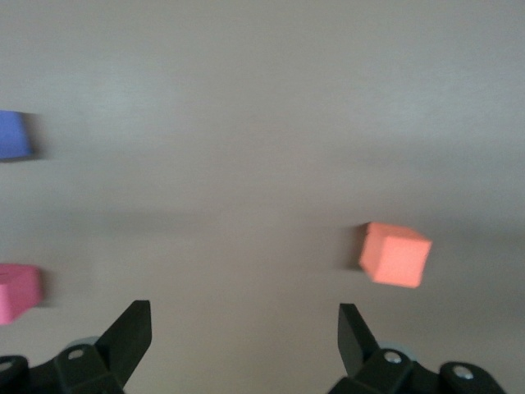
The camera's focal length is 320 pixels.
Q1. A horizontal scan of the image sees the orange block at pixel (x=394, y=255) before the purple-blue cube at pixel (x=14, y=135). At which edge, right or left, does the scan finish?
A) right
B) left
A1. B) left

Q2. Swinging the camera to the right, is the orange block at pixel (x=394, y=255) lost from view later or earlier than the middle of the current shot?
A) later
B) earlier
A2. A) later

